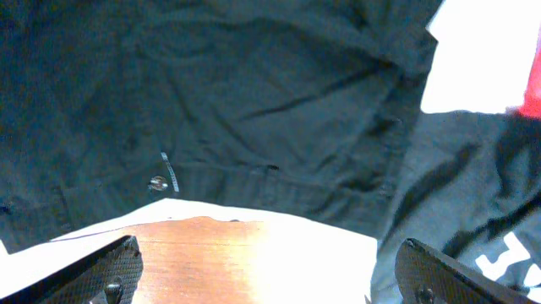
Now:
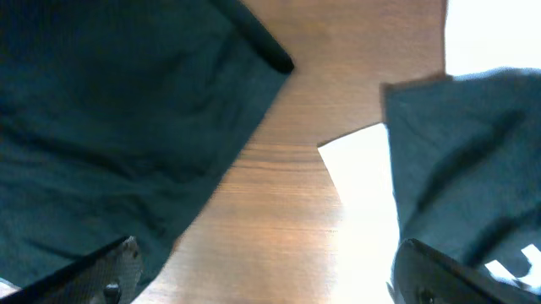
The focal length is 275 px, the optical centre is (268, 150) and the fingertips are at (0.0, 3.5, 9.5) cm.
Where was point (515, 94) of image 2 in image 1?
[470, 131]
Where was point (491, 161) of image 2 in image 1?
[454, 184]
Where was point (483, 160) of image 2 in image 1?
[449, 184]
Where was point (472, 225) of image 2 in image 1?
[437, 238]
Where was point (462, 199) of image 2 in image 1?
[431, 216]
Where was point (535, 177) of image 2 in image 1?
[486, 199]
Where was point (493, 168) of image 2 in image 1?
[456, 190]
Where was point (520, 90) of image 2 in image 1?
[474, 129]
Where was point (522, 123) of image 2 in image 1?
[477, 155]
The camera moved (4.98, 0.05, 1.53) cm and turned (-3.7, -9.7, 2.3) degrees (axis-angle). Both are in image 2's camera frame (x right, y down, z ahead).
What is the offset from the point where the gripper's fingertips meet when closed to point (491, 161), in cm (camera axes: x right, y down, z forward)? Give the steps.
Match in image 1: (454, 184)
Lens distortion: small
Corrected for the turn = (454, 184) rotated by (3.7, 9.7, -2.3) degrees = (531, 160)
Disparity in x = 531 - 491 = 40 px
Pixels from centre = 531 - 268 = 263 px
Depth = (focal length × move right - pixels from centre × move ahead) / disparity = (275 × 4.98 - 263 × 1.53) / 40 = (1369.5 - 402.39) / 40 = 967.11 / 40 = 24.2 cm
Right of the camera ≈ 19.9 cm
Down from the camera ≈ 1.0 cm
Offset = (right, down, depth) - fingertips = (19.9, 1.0, 24.2) - (0.0, 3.5, 9.5) = (19.9, -2.5, 14.7) cm
Between the fingers? no
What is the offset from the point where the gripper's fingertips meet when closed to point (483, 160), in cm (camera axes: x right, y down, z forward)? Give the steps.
Match in image 1: (449, 184)
Lens distortion: small
Corrected for the turn = (449, 184) rotated by (3.7, 9.7, -2.3) degrees = (525, 160)
Disparity in x = 525 - 483 = 42 px
Pixels from centre = 525 - 268 = 257 px
Depth = (focal length × move right - pixels from centre × move ahead) / disparity = (275 × 4.98 - 257 × 1.53) / 42 = (1369.5 - 393.21) / 42 = 976.29 / 42 = 23.2 cm
Right of the camera ≈ 18.4 cm
Down from the camera ≈ 0.9 cm
Offset = (right, down, depth) - fingertips = (18.4, 0.9, 23.2) - (0.0, 3.5, 9.5) = (18.4, -2.6, 13.7) cm
Between the fingers? no
